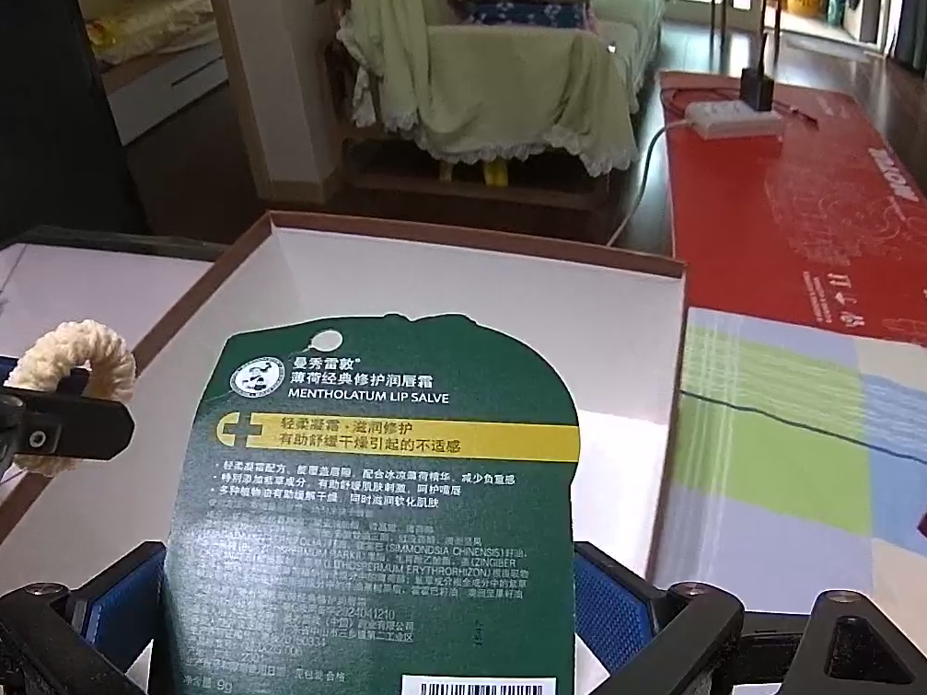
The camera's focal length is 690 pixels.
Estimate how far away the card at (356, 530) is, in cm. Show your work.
Physical size ~ 7.9 cm
Edges: (171, 527), (573, 535)
Size in pixels = sqrt((573 - 171)**2 + (535 - 527)**2) = 402 px
Depth = focal length * physical size / size in pixels = 690 * 7.9 / 402 = 13.6 cm
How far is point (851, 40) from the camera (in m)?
3.331
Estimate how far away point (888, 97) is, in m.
2.671
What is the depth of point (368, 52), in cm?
187.0
